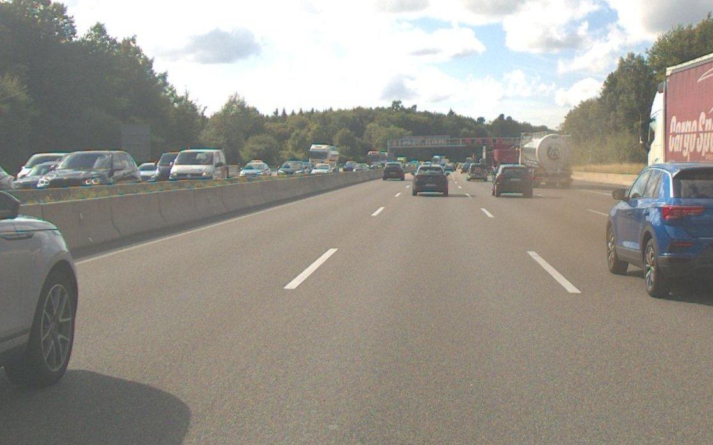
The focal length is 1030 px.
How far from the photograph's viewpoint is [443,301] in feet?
37.7

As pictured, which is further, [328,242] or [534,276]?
[328,242]

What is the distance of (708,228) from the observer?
10.1 metres

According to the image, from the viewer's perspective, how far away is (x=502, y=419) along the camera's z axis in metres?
6.25

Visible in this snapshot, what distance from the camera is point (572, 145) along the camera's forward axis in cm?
6558

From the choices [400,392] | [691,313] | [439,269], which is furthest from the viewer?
[439,269]

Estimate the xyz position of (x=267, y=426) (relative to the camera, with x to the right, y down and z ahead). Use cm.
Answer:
(-50, 110, 601)

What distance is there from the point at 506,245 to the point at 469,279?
5721 millimetres

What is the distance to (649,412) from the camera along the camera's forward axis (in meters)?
6.26

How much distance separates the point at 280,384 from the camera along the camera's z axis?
730cm

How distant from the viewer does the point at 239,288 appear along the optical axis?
12759 mm

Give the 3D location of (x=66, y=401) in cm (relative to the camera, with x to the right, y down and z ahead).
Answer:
(-181, 107, 678)

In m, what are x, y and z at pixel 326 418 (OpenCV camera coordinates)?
(-0.17, 1.12, 6.31)

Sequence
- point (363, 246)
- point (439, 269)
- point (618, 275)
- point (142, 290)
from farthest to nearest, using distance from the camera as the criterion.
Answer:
1. point (363, 246)
2. point (439, 269)
3. point (618, 275)
4. point (142, 290)

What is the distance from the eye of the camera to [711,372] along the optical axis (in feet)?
24.5

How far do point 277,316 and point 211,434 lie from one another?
4.56 m

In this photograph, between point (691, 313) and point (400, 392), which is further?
point (691, 313)

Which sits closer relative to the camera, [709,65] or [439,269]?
[439,269]

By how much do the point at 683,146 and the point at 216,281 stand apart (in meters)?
16.4

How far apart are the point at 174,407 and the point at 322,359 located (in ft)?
6.06

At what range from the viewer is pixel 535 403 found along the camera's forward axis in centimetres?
654

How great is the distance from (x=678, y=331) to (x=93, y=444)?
5620 mm

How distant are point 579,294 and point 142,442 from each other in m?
7.26
